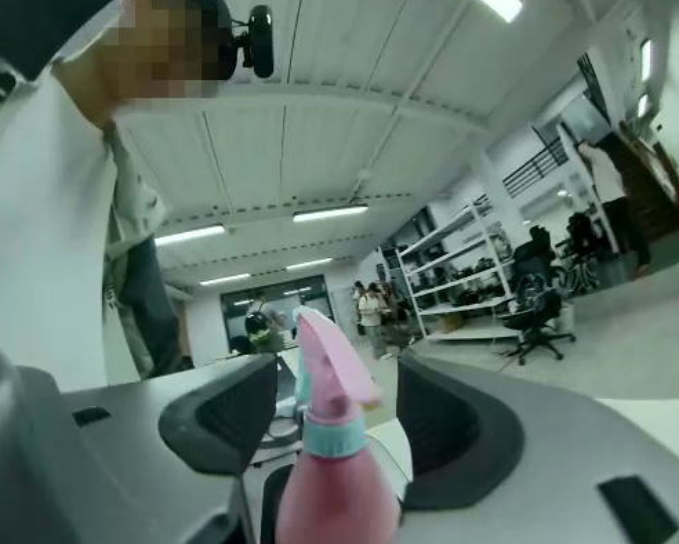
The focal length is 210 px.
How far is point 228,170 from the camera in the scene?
217.8cm

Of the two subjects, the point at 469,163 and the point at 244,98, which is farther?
the point at 469,163

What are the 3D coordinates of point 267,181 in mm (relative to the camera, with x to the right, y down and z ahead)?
(-988, -1232, 2590)

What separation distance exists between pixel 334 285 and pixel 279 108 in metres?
4.242

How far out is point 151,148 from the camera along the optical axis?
1.489m

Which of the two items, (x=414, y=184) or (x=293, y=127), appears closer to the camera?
(x=293, y=127)

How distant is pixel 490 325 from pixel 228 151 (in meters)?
4.498

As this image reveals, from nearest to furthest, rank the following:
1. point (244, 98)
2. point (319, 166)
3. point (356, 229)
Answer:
point (244, 98), point (319, 166), point (356, 229)

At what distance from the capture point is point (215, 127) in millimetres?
1597

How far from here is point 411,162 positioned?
9.661 ft

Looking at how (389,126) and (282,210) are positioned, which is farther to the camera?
(282,210)

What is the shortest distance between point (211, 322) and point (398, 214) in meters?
5.207

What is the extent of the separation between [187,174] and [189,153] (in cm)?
33.7

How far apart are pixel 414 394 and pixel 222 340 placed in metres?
5.606

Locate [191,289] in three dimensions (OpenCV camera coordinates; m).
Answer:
(-3.803, 0.498, 4.661)

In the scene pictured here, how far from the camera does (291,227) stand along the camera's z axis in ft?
12.868

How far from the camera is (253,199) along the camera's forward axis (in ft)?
9.351

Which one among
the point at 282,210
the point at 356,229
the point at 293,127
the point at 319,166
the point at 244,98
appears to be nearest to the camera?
the point at 244,98

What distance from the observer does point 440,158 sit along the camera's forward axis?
2.972 meters

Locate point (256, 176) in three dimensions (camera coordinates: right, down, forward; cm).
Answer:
(-108.6, -124.5, 242.5)

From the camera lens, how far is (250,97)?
1.256 metres

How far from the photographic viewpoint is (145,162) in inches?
62.74

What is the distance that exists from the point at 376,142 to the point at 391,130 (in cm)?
25.6
